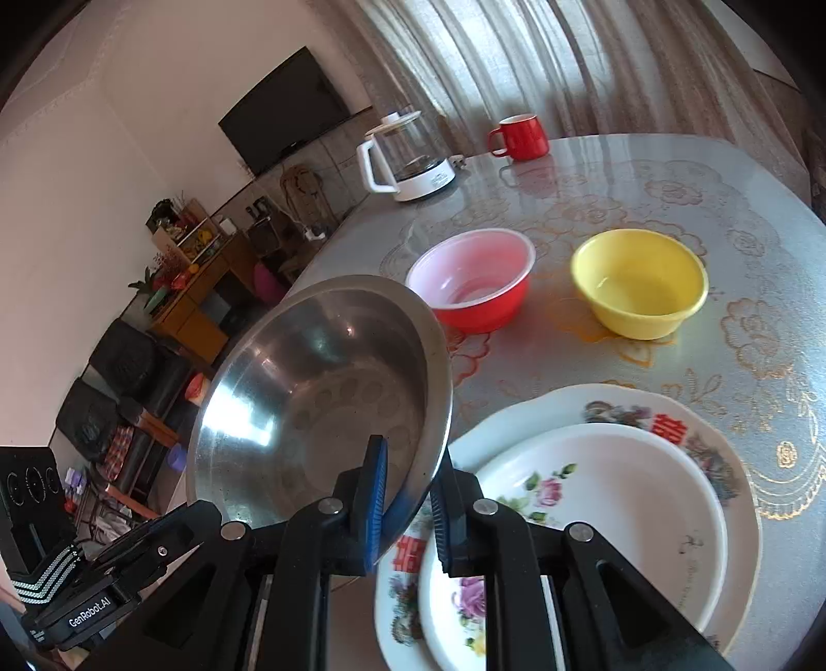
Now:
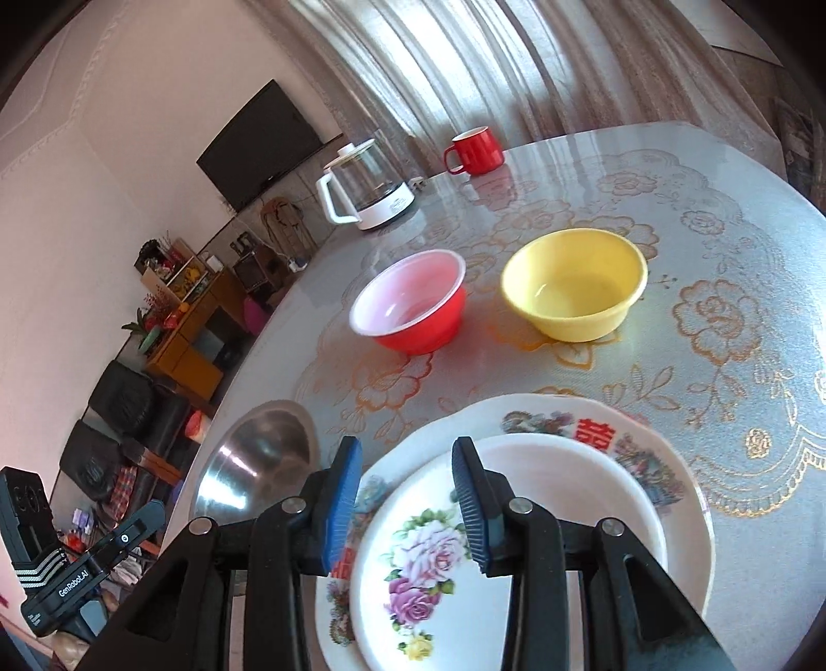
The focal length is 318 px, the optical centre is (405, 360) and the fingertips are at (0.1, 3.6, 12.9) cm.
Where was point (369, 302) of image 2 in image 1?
[424, 273]
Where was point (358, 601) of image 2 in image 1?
[428, 596]
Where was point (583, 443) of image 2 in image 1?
[660, 437]
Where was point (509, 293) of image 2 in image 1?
[580, 283]
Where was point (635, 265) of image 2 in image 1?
[696, 273]
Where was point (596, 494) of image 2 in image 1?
[669, 486]
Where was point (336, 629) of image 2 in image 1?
[399, 627]
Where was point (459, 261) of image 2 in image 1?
[526, 243]
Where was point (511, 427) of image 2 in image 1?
[592, 416]
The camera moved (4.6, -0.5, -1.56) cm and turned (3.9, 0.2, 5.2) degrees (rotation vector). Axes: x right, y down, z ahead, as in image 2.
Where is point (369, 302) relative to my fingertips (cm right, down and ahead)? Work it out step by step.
Same point in image 1: (424, 273)
Lens distortion: small
Corrected for the turn = (424, 273) rotated by (-3.9, -0.2, -5.2) degrees = (416, 295)
Disparity in x = 416 - 369 = 47 px
Pixels from centre = 416 - 405 = 11 px
Depth = (focal length * move right - pixels from centre * move ahead) / disparity = (318 * 4.6 - 11 * (-1.56)) / 47 = (1462.8 - (-17.16)) / 47 = 1479.96 / 47 = 31.5 cm
Right of the camera: about -3.6 cm
Down from the camera: about -5.9 cm
From the fingertips = (right, down, depth) - fingertips = (-3.6, -5.9, 31.5) - (0.1, 3.6, 12.9) = (-3.7, -9.5, 18.6) cm
If I closed now, would that point be between the fingertips? no
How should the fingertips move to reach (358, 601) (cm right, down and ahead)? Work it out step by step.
Same point in image 1: (428, 596)
Lens distortion: too large to triangulate
Depth: about 12.9 cm
Right of the camera: about -2.5 cm
Down from the camera: about 12.5 cm
From the fingertips = (right, down, depth) - fingertips = (-2.5, 12.5, 12.9) - (0.1, 3.6, 12.9) = (-2.6, 8.9, 0.0) cm
If I closed now, would that point be between the fingertips? no
